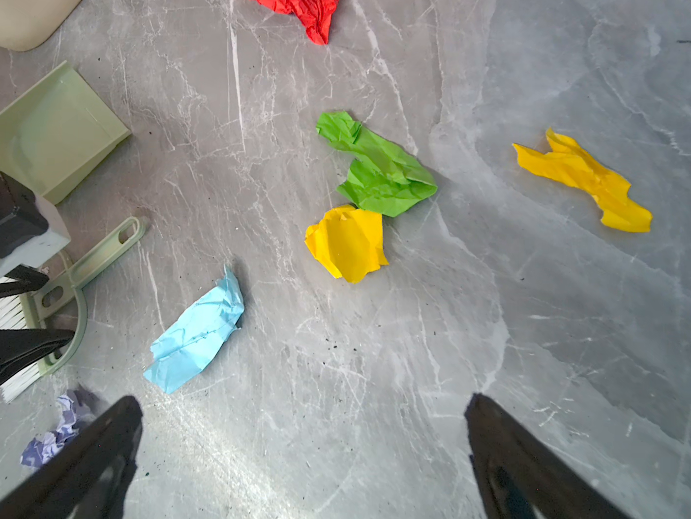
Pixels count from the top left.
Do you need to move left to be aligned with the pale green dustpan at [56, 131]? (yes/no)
yes
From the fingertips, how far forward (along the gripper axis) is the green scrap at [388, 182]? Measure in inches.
The green scrap at [388, 182] is 6.6 inches ahead.
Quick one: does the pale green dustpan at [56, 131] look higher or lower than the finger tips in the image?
The pale green dustpan at [56, 131] is higher in the image.
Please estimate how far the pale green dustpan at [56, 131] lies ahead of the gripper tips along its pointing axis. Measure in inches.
Close to 11.1 inches.
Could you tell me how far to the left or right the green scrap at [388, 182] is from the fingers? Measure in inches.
Something like 2.6 inches to the right.
